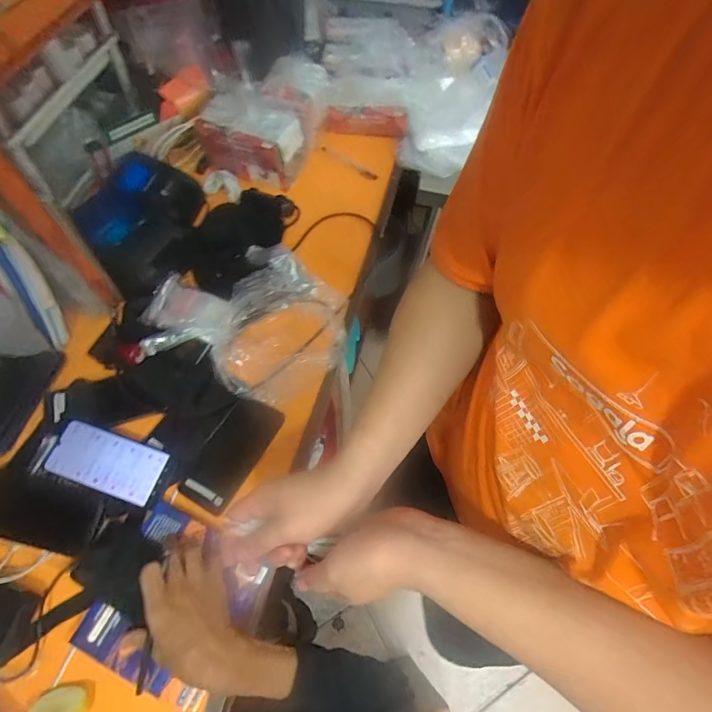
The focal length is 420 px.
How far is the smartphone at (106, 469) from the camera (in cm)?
57.7
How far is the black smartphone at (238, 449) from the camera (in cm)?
61.0
